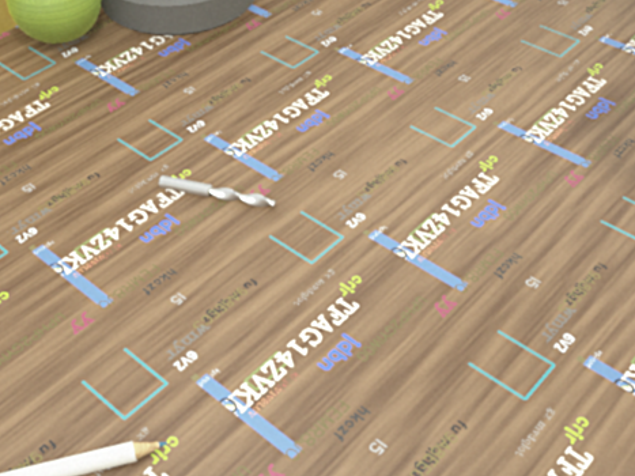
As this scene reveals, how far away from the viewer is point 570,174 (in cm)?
61.3

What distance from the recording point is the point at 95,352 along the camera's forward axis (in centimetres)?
49.8

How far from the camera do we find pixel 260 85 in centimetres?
68.8

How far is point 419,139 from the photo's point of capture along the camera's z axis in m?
0.640

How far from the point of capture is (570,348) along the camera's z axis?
0.505 metres

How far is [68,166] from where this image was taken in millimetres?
616

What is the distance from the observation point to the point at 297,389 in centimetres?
48.2

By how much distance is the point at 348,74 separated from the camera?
2.294 ft
